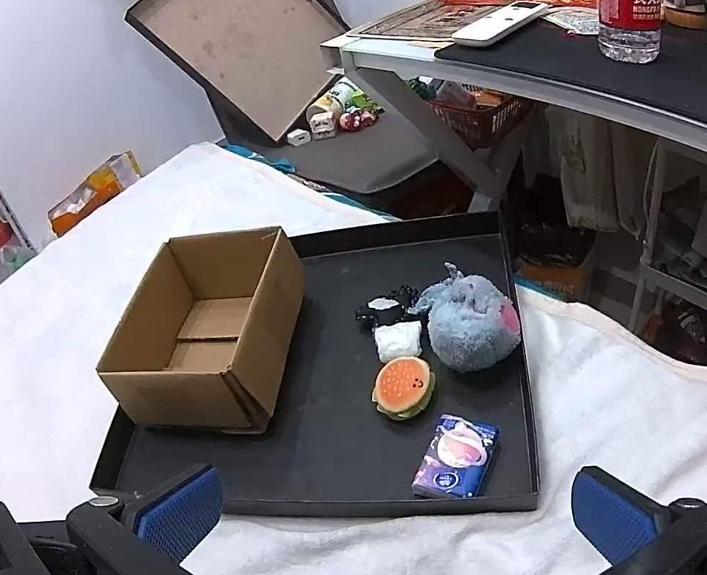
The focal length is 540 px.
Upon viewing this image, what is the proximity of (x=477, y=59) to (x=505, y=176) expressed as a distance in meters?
0.50

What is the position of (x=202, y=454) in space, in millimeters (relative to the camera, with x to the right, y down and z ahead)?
(-149, 159, 497)

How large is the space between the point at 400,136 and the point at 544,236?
31.3cm

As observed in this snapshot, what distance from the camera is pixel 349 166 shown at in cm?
90.4

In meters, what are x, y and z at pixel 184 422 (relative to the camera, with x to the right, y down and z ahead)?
(-0.163, 0.126, 0.493)

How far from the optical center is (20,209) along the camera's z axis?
1.64 m

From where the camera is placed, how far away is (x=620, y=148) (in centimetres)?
73.0

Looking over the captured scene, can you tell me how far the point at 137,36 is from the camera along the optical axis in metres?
1.68

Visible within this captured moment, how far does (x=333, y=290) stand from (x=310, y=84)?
63.6 cm

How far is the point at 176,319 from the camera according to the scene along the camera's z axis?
0.61 m

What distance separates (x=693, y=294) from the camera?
0.74 m

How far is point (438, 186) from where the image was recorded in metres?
0.94

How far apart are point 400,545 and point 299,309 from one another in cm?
27.7

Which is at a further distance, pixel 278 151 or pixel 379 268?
pixel 278 151

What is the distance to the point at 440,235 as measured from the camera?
2.095 ft

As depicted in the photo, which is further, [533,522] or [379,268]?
[379,268]

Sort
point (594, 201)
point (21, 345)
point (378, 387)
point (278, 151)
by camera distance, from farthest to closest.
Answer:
point (278, 151), point (594, 201), point (21, 345), point (378, 387)

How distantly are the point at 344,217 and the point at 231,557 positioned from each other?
45.8 cm

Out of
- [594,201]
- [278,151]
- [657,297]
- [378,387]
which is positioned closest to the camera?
[378,387]

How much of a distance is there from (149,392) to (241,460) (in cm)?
10.7

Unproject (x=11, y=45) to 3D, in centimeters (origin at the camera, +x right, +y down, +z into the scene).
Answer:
(-112.8, -81.3, 139.7)

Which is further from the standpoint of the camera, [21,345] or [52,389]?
[21,345]

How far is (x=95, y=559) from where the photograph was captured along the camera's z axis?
70 millimetres
